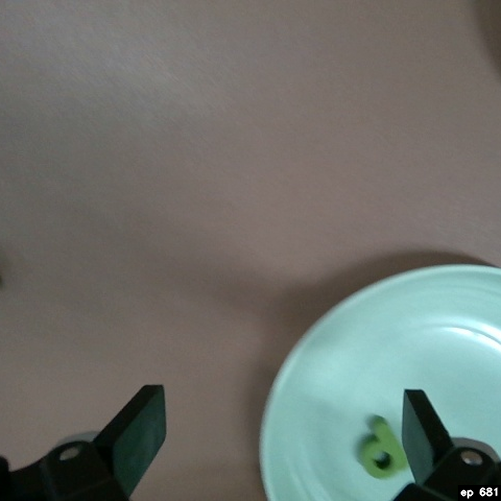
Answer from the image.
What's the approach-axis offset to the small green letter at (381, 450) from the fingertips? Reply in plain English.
Approximately 5.9 centimetres.

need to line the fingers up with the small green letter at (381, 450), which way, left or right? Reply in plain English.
Right, as far as I can tell.

